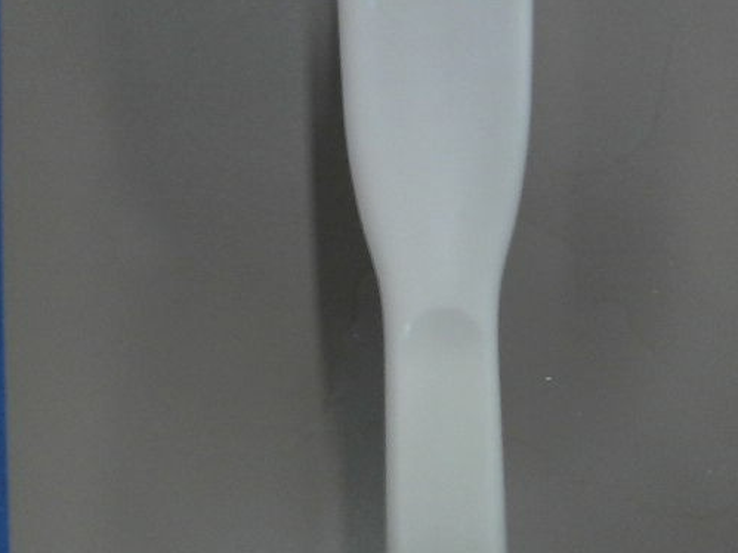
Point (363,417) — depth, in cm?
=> 25 cm
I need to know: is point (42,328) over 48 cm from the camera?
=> No
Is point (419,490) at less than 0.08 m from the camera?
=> No
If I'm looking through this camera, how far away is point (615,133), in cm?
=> 24 cm
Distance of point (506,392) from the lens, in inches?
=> 10 in
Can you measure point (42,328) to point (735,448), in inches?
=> 10 in
